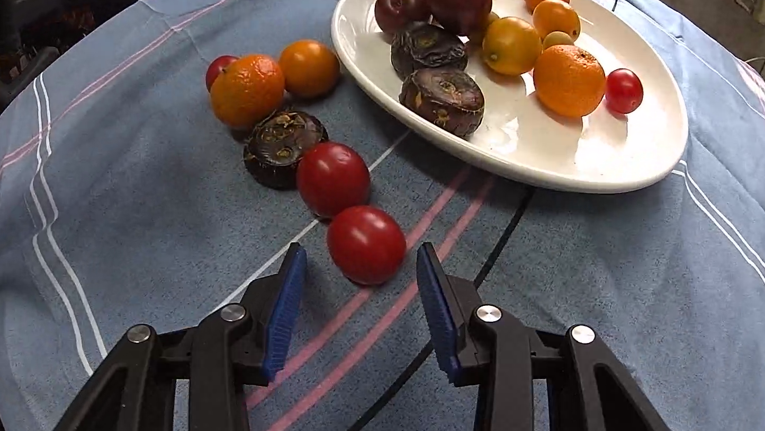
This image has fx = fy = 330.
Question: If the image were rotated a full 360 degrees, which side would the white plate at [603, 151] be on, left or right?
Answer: Right.

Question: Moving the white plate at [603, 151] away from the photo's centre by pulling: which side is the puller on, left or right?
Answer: Right.

